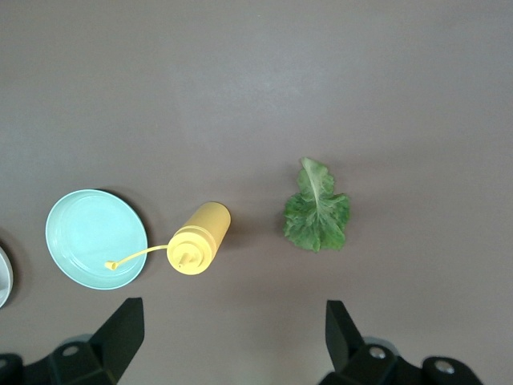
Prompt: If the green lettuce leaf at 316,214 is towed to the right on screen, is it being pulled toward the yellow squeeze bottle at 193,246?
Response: no

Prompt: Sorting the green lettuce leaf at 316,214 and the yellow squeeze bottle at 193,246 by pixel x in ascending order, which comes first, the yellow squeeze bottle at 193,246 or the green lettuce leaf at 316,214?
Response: the yellow squeeze bottle

